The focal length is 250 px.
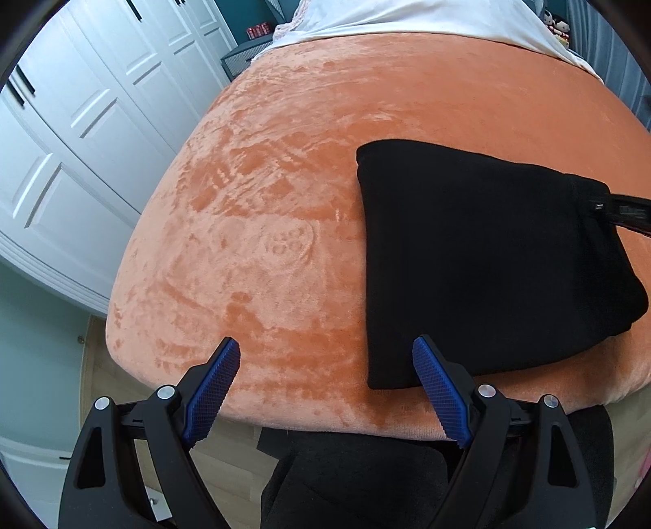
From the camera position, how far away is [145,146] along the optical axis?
83.5cm

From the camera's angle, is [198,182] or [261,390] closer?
[261,390]

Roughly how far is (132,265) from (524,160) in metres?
0.606

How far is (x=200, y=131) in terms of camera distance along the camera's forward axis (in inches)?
18.37

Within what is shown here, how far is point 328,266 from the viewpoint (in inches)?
9.20

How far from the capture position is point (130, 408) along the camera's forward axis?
0.059m

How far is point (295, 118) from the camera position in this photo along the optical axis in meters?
0.381

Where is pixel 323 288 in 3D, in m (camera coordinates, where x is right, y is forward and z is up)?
(-0.004, 0.224, -0.013)

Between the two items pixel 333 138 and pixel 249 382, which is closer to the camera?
pixel 249 382

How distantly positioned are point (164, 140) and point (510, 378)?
145.6cm

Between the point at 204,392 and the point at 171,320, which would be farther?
the point at 171,320

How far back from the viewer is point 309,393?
7.51 inches

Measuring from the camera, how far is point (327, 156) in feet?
1.018

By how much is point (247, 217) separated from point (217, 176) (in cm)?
13.1

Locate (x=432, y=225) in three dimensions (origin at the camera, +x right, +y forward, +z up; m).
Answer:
(0.080, 0.180, 0.038)

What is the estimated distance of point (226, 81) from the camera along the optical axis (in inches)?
52.31

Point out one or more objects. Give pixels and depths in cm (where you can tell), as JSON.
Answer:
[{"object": "fuzzy orange blanket", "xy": [284, 171], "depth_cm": 31.6}, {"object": "white sheet", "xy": [427, 16]}, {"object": "wall", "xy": [36, 346]}, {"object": "pants", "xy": [480, 260], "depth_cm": 16.0}, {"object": "wardrobe doors", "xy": [81, 121]}]

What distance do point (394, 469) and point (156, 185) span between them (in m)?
1.310
